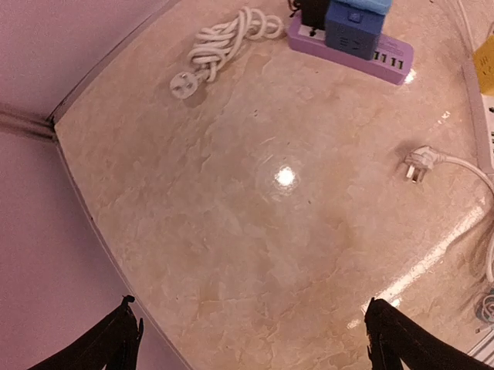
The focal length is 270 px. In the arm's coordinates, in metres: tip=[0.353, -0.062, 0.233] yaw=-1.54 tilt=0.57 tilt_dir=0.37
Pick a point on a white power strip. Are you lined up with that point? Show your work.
White power strip: pixel (481, 119)
Spot straight below the gripper: (290, 243)
Error right in the image ≈ 0.276 m
Error up in the image ≈ 0.148 m
Image right, in the arm's axes = (cos(yaw), sin(yaw)) = (cos(-1.54), sin(-1.54)) = (0.031, -1.000)
Image up, in the arm's axes = (-sin(yaw), cos(yaw)) = (1.000, 0.031)
Move = error right · image right + error up · image up = 0.276 · (0.031, -1.000) + 0.148 · (1.000, 0.031) = (0.157, -0.271) m
New position = tip + move = (0.353, -0.062) + (0.157, -0.271) = (0.510, -0.333) m
Length of the move = √(0.157² + (-0.271)²) = 0.313 m
Lined up (within 0.02 m)? 0.313 ≥ 0.02, so no
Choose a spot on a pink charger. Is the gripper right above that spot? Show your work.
Pink charger: pixel (390, 65)
Spot straight below the gripper: (290, 243)
Error right in the image ≈ 0.132 m
Error up in the image ≈ 0.202 m
Image right, in the arm's axes = (cos(yaw), sin(yaw)) = (cos(-1.54), sin(-1.54)) = (0.031, -1.000)
Image up, in the arm's axes = (-sin(yaw), cos(yaw)) = (1.000, 0.031)
Move = error right · image right + error up · image up = 0.132 · (0.031, -1.000) + 0.202 · (1.000, 0.031) = (0.206, -0.126) m
New position = tip + move = (0.353, -0.062) + (0.206, -0.126) = (0.559, -0.188) m
Length of the move = √(0.206² + (-0.126)²) = 0.241 m
Lined up (within 0.02 m)? 0.241 ≥ 0.02, so no
